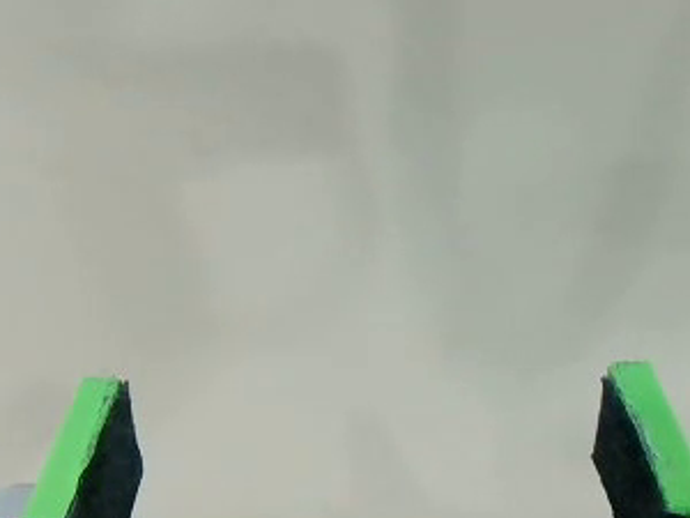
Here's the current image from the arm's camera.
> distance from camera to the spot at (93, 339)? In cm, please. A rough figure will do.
26 cm
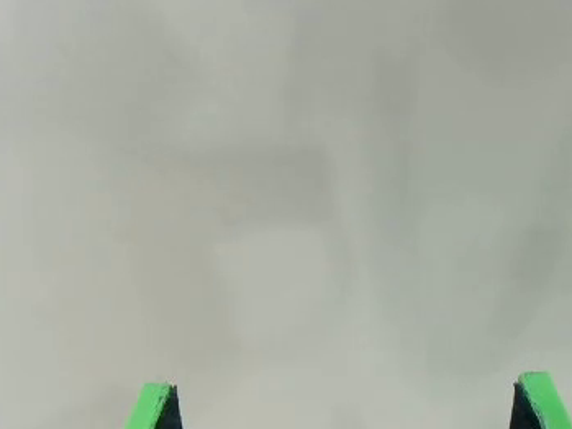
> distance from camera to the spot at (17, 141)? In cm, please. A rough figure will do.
25 cm
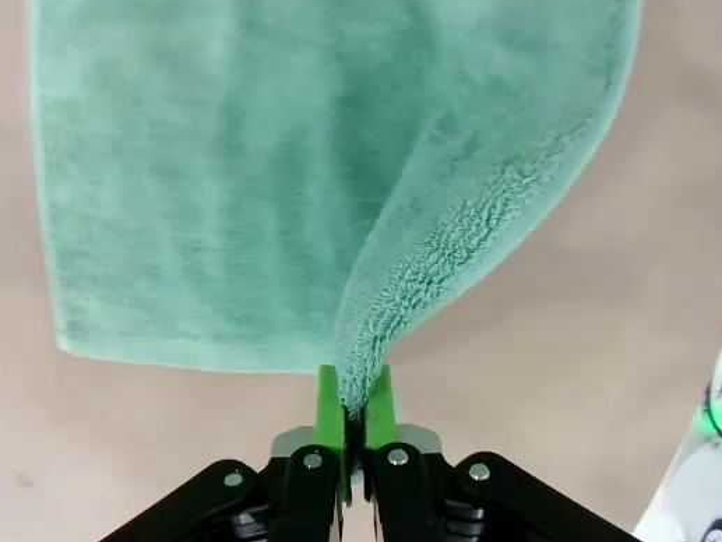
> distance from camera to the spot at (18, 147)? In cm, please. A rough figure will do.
23 cm
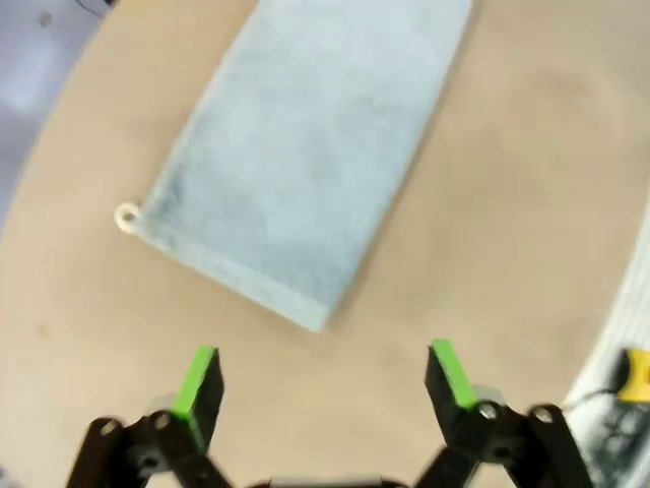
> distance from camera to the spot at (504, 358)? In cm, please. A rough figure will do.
29 cm
